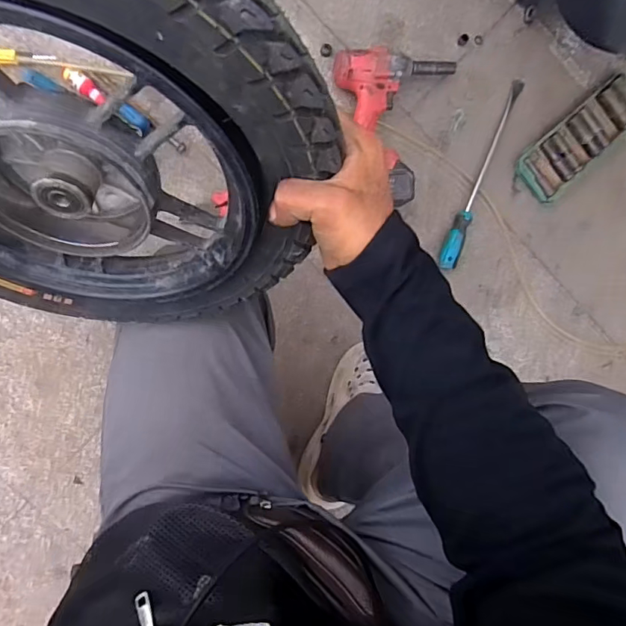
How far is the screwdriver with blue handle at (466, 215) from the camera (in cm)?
86.6
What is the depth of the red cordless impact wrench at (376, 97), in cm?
82.2
